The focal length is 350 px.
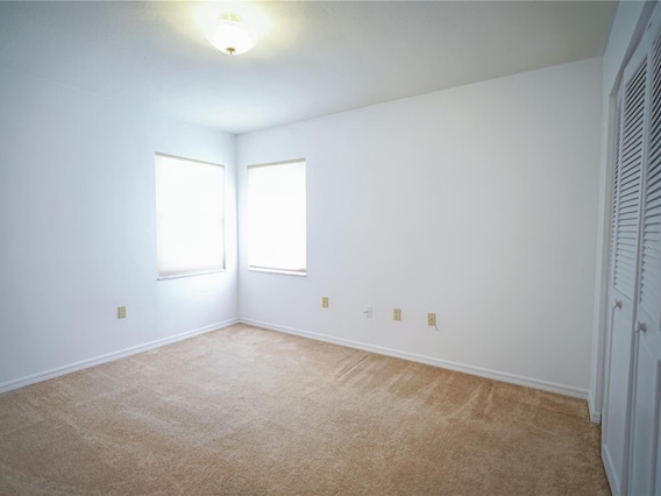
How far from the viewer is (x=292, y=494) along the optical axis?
65.0 inches

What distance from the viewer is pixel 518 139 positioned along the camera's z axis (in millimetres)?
2807

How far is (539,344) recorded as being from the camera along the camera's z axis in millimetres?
2793

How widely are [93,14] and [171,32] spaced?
15.8 inches

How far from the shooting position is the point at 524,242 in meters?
2.82

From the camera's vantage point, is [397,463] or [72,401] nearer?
[397,463]

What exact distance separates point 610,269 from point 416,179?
1.58 m

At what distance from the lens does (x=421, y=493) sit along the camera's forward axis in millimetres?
1685

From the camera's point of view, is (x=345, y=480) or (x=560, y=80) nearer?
(x=345, y=480)

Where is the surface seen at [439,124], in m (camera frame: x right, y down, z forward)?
(0.94, -1.08, 3.13)

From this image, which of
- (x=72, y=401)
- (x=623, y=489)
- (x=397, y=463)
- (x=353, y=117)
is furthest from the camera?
(x=353, y=117)

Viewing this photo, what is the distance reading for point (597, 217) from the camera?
255 cm

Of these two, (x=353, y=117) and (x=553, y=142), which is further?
(x=353, y=117)

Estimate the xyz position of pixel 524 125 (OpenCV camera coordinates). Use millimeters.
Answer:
(1484, -945, 2783)

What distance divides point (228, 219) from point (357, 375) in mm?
2558

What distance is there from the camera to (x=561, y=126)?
2649 millimetres

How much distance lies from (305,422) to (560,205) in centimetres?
238

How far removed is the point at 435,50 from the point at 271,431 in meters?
2.69

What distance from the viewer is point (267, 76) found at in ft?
8.93

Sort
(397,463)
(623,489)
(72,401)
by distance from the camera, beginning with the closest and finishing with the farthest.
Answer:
(623,489)
(397,463)
(72,401)

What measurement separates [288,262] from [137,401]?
2139mm

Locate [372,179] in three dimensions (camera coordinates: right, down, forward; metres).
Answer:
(0.41, -0.67, 3.50)

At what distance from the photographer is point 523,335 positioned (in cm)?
285
